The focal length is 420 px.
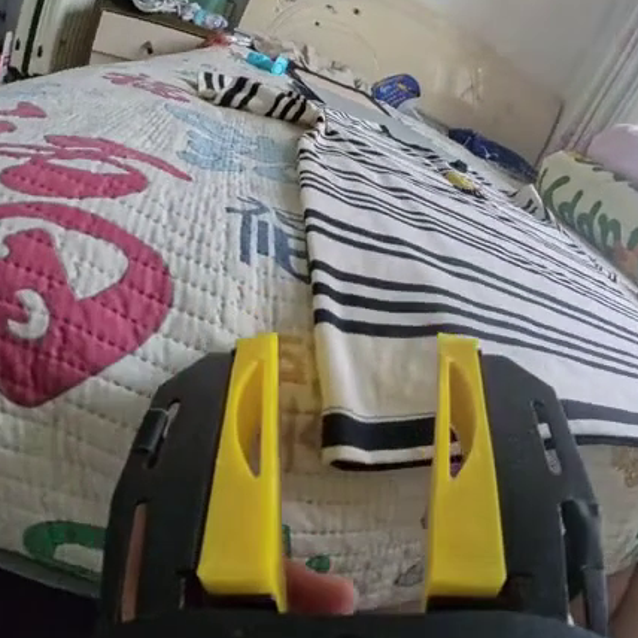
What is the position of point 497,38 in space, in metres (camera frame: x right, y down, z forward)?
(1.414, -2.344, 2.811)

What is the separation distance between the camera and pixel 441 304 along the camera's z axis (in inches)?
15.01

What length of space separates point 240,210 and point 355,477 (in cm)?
25.9

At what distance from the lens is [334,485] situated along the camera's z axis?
0.27m

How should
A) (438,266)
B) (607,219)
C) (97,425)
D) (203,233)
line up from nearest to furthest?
(97,425), (203,233), (438,266), (607,219)

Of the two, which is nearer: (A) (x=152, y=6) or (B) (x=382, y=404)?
(B) (x=382, y=404)

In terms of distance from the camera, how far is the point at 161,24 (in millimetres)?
1989

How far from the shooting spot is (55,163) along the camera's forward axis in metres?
0.28

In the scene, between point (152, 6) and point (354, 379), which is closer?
point (354, 379)

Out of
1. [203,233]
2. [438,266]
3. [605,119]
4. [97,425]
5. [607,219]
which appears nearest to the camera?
[97,425]

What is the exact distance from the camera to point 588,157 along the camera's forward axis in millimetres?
2076

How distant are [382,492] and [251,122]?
652 millimetres

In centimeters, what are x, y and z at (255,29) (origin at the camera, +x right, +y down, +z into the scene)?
(-50.7, -211.6, 265.0)

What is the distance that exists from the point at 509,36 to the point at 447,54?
582 millimetres

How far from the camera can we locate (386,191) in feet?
2.03

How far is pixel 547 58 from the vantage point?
286.7cm

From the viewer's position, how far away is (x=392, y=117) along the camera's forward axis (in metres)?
2.24

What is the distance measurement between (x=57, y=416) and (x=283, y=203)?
319 mm

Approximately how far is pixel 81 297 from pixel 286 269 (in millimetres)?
165

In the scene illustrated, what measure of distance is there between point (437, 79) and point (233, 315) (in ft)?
11.36

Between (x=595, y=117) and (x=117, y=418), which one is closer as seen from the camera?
(x=117, y=418)

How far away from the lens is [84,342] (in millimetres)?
227

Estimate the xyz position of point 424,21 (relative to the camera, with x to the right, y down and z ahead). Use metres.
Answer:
(0.768, -2.339, 2.740)
